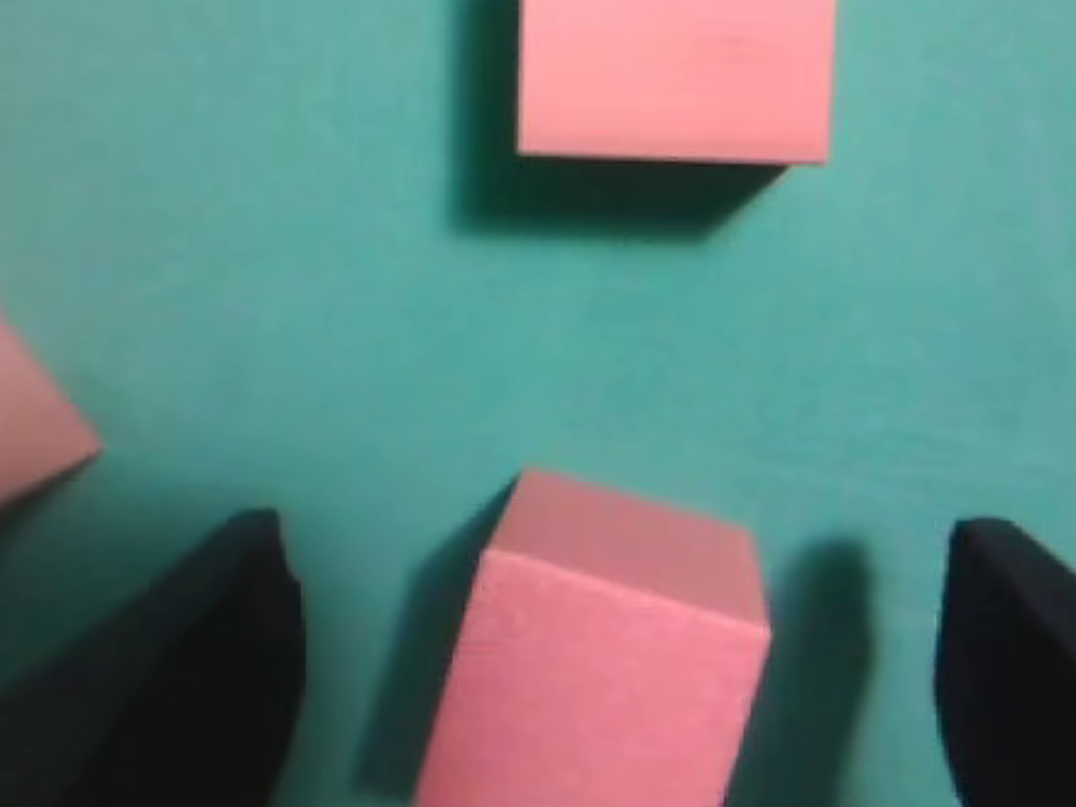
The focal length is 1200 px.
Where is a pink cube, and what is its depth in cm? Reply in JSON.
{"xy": [615, 634], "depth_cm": 12.1}
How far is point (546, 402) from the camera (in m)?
0.151
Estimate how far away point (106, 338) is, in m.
0.152
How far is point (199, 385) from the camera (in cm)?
15.2
